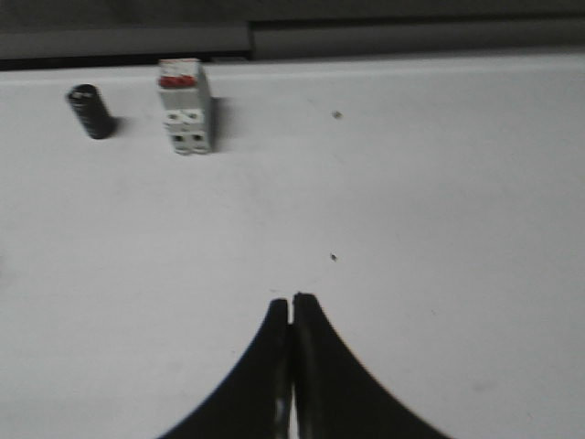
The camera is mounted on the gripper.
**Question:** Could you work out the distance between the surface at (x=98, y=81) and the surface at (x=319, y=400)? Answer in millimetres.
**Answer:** I get 524 millimetres.

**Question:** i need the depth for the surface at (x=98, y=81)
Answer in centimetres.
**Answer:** Somewhere near 51.3 centimetres.

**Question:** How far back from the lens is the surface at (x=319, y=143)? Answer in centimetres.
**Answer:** Roughly 45.6 centimetres.

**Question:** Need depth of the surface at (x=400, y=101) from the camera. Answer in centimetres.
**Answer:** About 49.0 centimetres from the camera.

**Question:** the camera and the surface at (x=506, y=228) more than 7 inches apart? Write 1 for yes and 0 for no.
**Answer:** 1

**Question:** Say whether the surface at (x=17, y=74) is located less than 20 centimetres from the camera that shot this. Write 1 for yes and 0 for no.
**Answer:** 0

